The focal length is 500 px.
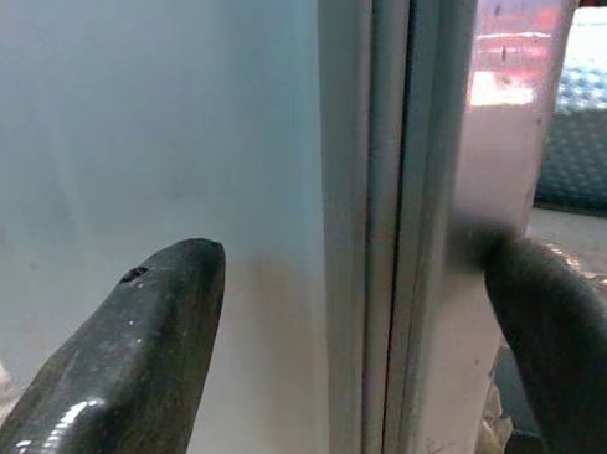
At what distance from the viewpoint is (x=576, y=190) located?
0.273 m

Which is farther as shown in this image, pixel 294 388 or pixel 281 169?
pixel 294 388

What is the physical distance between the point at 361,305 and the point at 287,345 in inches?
1.24

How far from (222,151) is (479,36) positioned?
2.25 inches

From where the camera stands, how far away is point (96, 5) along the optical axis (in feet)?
0.345

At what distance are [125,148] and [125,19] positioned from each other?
0.029 m

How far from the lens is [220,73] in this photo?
0.101 m

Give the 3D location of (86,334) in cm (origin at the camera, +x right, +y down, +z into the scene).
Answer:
(-2.7, 1.4, 6.4)

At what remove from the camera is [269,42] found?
9.3cm

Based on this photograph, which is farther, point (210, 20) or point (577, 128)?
point (577, 128)

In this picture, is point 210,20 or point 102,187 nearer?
point 210,20

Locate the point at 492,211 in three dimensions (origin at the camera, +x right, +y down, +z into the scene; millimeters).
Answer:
(36, -3, 95)

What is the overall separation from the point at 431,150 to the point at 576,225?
232 mm

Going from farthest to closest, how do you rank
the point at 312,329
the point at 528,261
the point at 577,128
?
the point at 577,128 → the point at 312,329 → the point at 528,261

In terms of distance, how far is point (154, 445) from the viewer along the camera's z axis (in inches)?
2.58

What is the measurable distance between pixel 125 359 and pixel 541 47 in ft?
0.265

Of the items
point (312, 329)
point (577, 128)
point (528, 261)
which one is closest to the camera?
point (528, 261)

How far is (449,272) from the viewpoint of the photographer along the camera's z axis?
9.8 centimetres

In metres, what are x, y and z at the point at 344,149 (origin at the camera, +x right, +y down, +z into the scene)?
(0.007, -0.014, 0.090)

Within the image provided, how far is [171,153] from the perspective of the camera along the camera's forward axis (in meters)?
0.114

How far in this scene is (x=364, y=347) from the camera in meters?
0.115

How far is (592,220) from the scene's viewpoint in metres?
0.273
